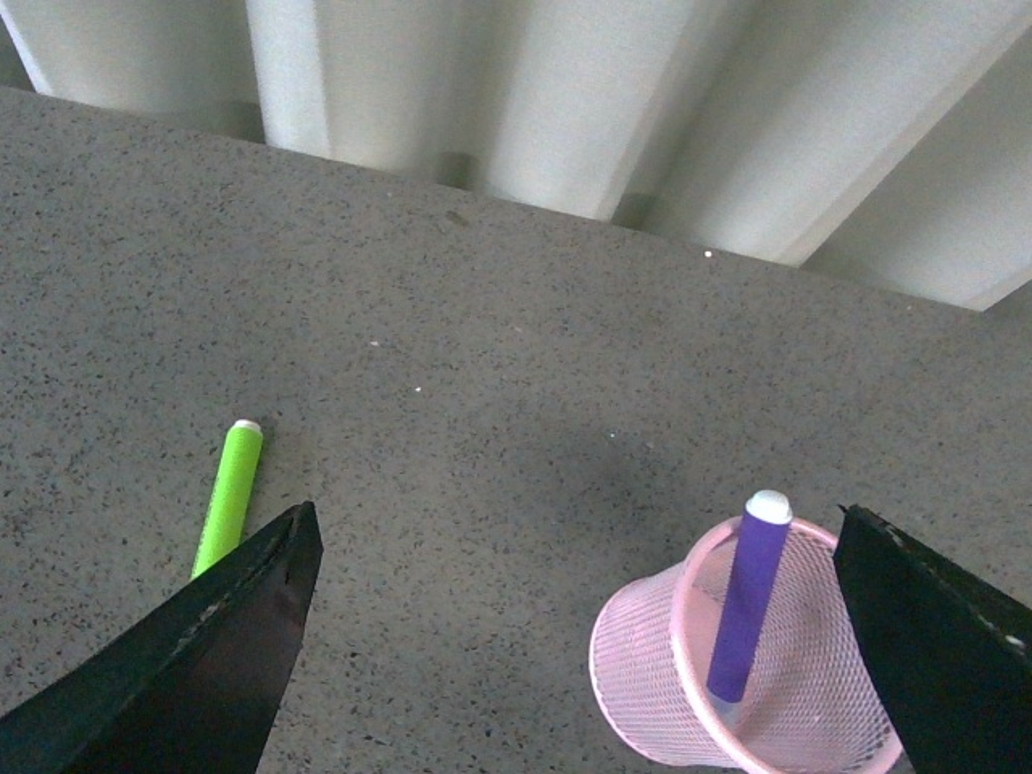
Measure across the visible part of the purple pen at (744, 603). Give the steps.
True span ≈ 1.4 cm
Endpoints: (725, 598), (767, 609)
Span in pixels = √((767 - 725)² + (609 - 598)²) = 43 px
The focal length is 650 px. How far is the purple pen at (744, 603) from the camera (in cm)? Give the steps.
Distance = focal length · true span / span in pixels = 650 · 1.4 / 43 = 21.2 cm
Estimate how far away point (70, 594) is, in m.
0.26
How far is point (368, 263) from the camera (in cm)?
37.1
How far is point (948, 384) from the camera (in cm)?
43.7
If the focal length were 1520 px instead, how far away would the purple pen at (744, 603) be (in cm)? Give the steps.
Distance = focal length · true span / span in pixels = 1520 · 1.4 / 43 = 49.5 cm
